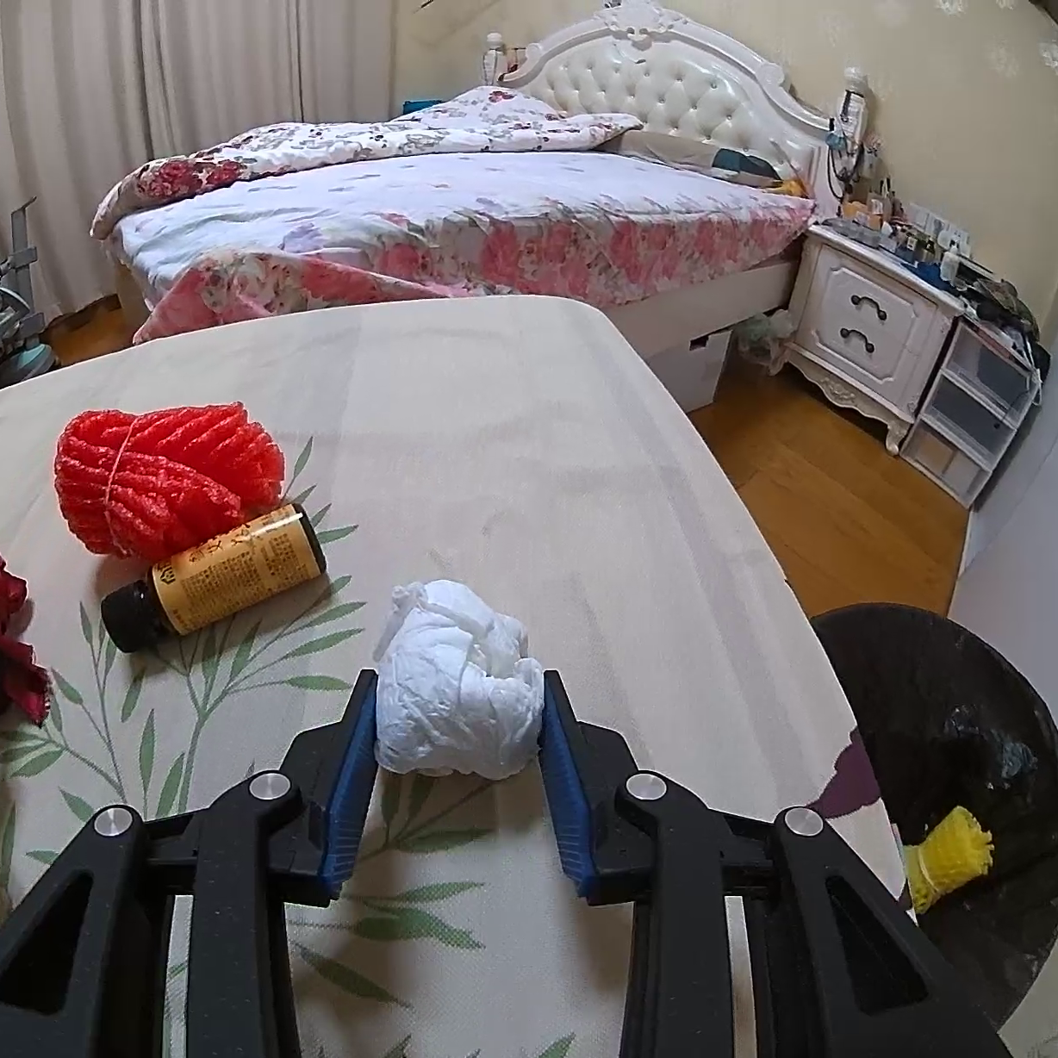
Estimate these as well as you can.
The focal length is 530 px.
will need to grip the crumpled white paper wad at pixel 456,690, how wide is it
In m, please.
0.034m.
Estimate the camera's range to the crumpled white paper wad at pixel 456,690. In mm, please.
100mm.
